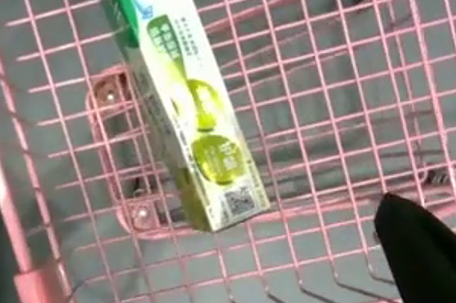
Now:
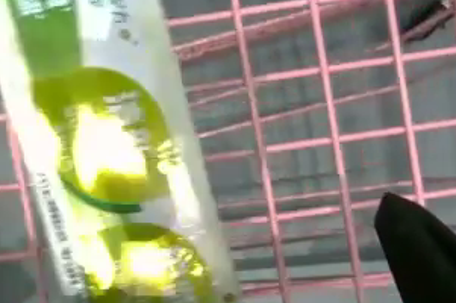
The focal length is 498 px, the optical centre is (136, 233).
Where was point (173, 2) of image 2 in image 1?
hidden
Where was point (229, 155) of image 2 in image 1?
hidden
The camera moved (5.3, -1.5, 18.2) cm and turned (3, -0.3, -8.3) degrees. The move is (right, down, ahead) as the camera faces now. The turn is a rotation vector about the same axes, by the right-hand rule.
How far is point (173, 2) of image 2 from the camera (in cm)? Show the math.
Same point in image 1: hidden, so can't triangulate
Estimated depth ≈ 77.9 cm
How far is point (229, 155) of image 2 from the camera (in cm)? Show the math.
Same point in image 1: hidden, so can't triangulate
Estimated depth ≈ 75.9 cm
